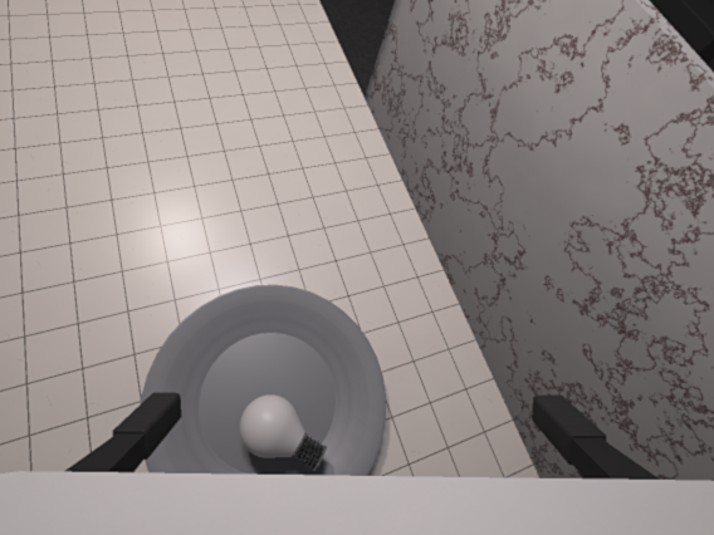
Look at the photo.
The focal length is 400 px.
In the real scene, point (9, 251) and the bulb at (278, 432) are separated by 36.8 centimetres, point to point.
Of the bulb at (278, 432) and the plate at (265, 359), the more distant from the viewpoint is the plate.
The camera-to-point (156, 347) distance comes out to 43.4 centimetres.
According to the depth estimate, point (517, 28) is 64.2 centimetres from the camera.
